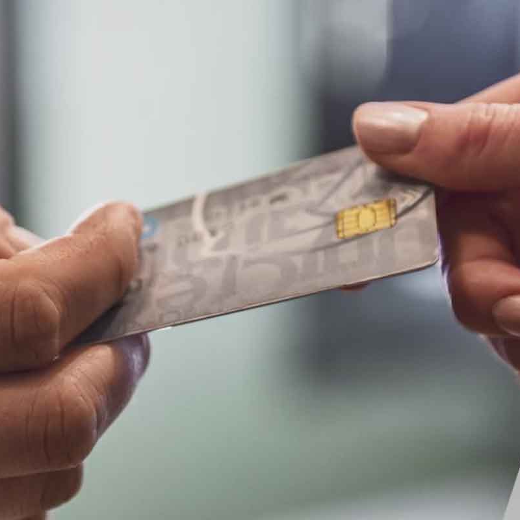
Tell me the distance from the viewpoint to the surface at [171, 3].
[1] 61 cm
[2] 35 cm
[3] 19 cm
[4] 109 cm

2

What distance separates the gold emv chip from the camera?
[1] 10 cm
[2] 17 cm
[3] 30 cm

3

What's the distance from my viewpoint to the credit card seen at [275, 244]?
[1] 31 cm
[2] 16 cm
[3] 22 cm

1

